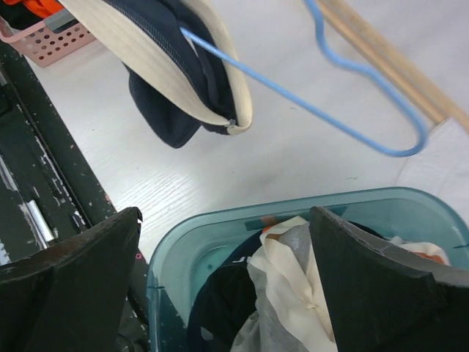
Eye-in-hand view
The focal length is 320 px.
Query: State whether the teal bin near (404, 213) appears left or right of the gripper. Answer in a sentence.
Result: Measured against the claw, the teal bin lies right.
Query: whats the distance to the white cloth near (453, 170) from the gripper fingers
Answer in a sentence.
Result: From the fingertips, the distance to the white cloth near (453, 170) comes to 0.410 m.
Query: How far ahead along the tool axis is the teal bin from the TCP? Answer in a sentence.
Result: Moving straight along its axis, the tool tip reaches the level of the teal bin after 0.125 m.
